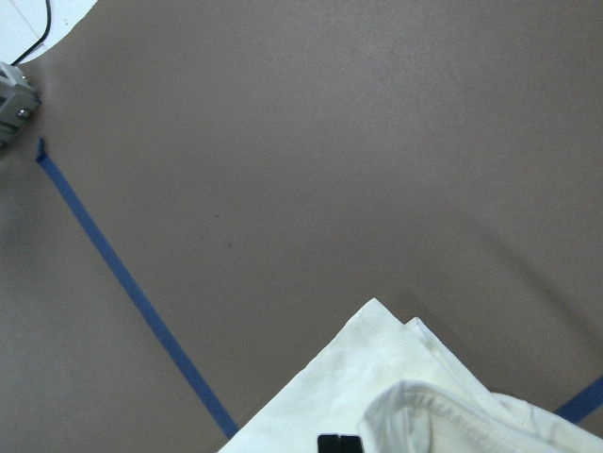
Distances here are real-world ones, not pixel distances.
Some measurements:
- How long would a straight line from point (48, 350) to point (507, 111) be?
- About 33.8 cm.
- What depth does the camera see point (478, 377) at?
- About 22.3 cm.
- How far does the camera sit from point (213, 381)?
- About 26.9 cm.
- How far back from the lens is point (399, 409)?
- About 21.2 cm.
- How far does point (88, 35) lie from the point of view of this shot?
- About 32.7 cm.
